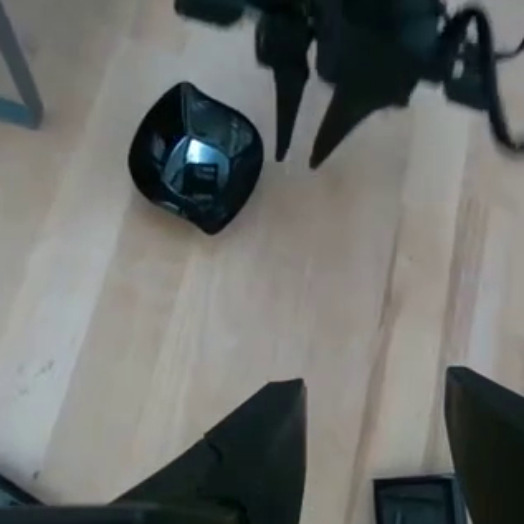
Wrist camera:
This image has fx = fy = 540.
**Question:** Is the width of the object at <195, 151> above 50 mm?
**Answer:** yes

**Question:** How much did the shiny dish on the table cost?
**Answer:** The photo doesn't show its price, so I can't tell.

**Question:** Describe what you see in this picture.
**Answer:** Black robot grippers reach in from the top and bottom over a light wooden surface, with a glossy black bowl near the upper left and part of a dark square object at the bottom edge.

**Question:** Can you tell how far the object at <195, 151> is from the camera? Measure in mm. A rough figure will do.
**Answer:** 343 mm

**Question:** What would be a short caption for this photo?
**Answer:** Robot grippers over a wooden table

